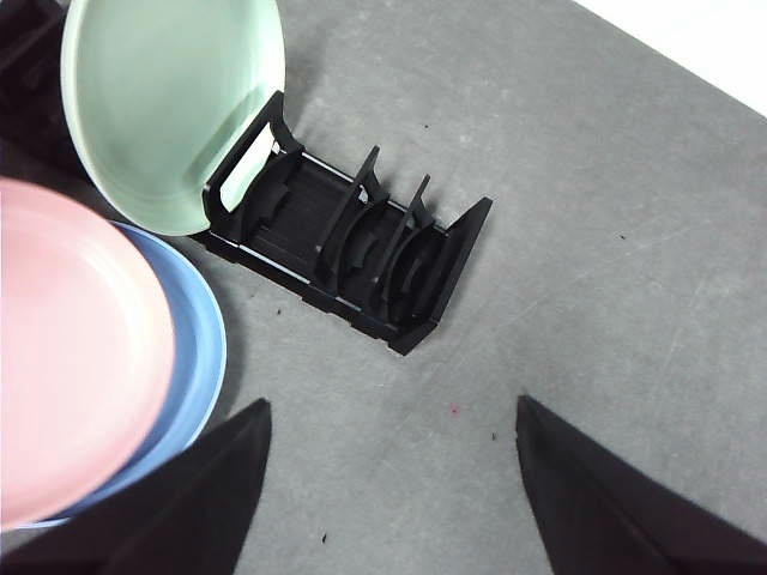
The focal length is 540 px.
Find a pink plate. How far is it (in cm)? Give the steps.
Pixel: (86, 314)
Edges: (86, 209), (86, 494)
Apparent size = 494 - 209 = 285 px
Real size ≈ 17.1 cm
Distance from the camera = focal length * real size / apparent size = 540 * 17.1 / 285 = 32.4 cm
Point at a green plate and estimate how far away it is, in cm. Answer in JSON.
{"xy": [165, 78], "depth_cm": 35.0}
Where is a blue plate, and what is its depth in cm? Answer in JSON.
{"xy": [198, 322], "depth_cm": 38.0}
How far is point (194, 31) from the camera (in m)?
0.36
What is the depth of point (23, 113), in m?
0.39
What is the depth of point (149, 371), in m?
0.35
